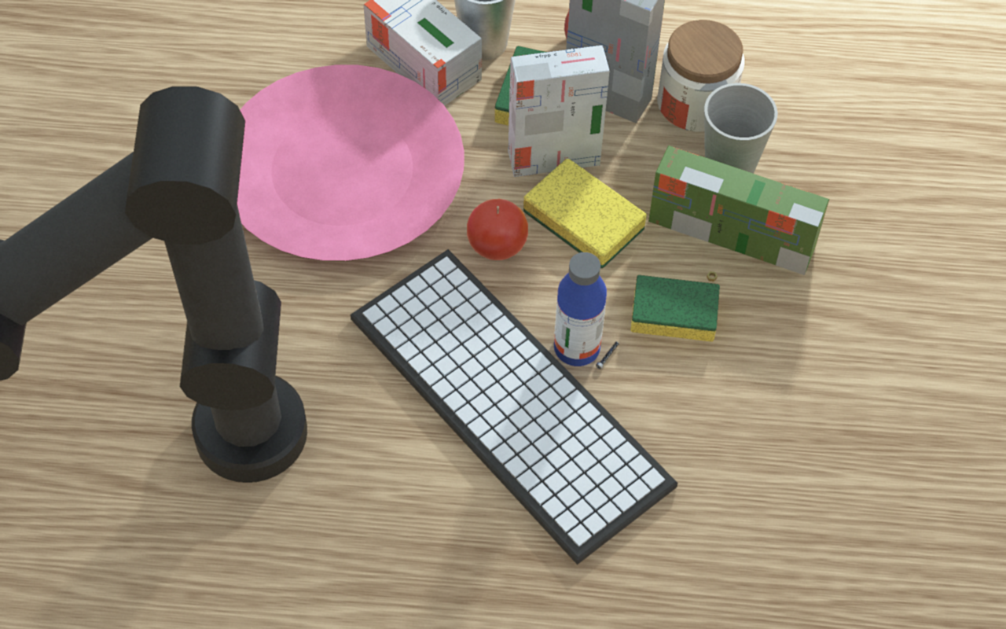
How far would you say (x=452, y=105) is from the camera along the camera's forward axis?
1.96 metres

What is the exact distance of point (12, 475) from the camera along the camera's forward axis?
5.587 feet

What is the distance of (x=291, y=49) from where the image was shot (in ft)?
6.57

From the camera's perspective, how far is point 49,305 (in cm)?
140.2

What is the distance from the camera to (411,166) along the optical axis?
75.13 inches

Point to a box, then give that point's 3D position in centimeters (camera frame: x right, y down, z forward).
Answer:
[556,109], at (5.6, -21.5, 182.1)

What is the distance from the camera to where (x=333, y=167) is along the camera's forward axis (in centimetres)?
190.6

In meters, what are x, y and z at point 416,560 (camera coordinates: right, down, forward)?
(-0.082, 0.235, 1.660)

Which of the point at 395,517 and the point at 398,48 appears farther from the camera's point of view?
the point at 398,48

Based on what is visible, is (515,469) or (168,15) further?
(168,15)

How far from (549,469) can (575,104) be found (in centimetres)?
39.3

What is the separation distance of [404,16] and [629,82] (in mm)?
264

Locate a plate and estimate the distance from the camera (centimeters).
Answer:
(346, 162), 191.0 centimeters

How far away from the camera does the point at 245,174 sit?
1888 mm

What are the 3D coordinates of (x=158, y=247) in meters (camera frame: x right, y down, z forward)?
(-0.367, -0.072, 1.851)

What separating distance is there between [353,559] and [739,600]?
1.210ft

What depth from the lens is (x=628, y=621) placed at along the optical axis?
5.347 feet

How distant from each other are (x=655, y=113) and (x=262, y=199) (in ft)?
1.48

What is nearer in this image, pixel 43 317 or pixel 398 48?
pixel 43 317
